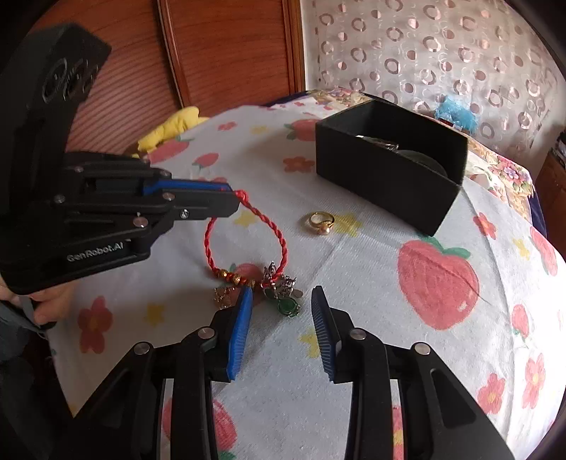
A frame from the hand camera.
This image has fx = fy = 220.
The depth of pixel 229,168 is 23 cm.
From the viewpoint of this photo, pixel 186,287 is 14 cm away.
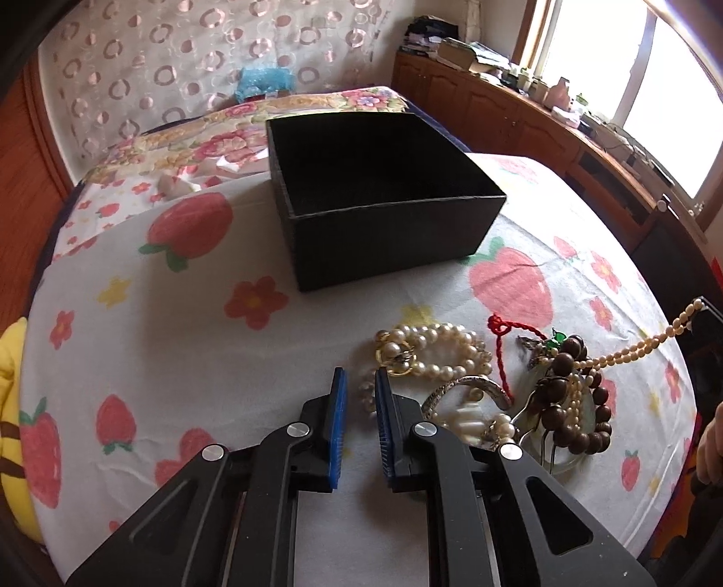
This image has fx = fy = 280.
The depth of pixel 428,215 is 13 cm.
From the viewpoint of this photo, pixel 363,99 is 98 cm away.
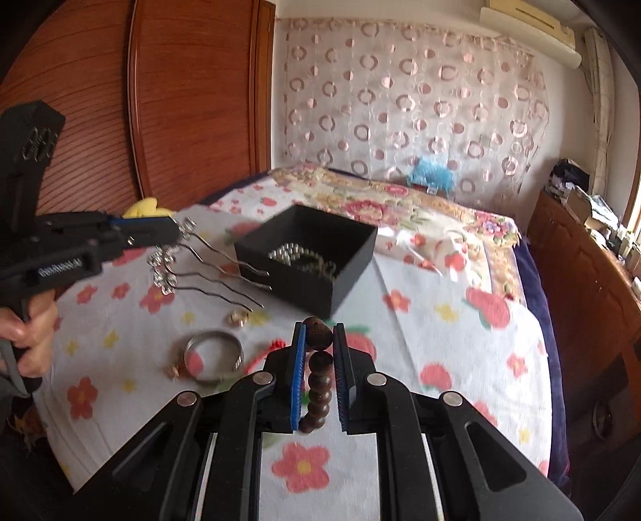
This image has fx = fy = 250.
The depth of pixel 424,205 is 115 cm.
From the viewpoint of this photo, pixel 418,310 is 27 cm away.
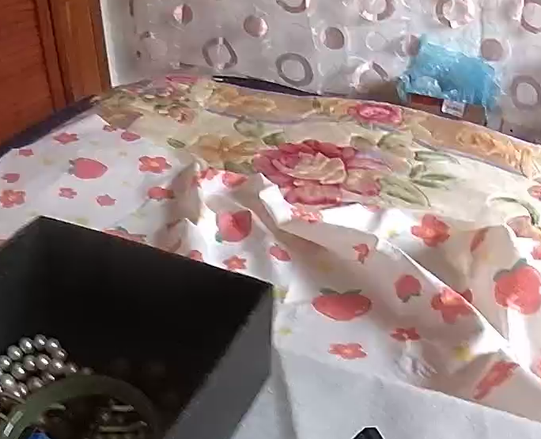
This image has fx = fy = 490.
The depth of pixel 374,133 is 112 cm.
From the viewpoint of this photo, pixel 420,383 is 47 cm away.
